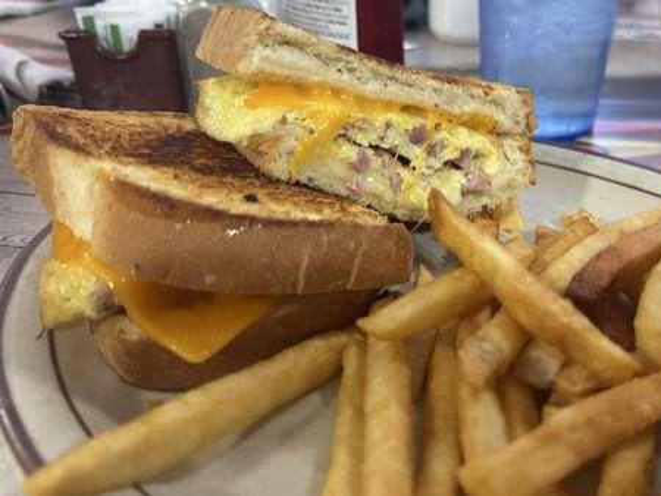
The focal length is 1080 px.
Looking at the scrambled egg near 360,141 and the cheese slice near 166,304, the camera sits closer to the cheese slice.
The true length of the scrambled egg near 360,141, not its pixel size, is 0.115 m.
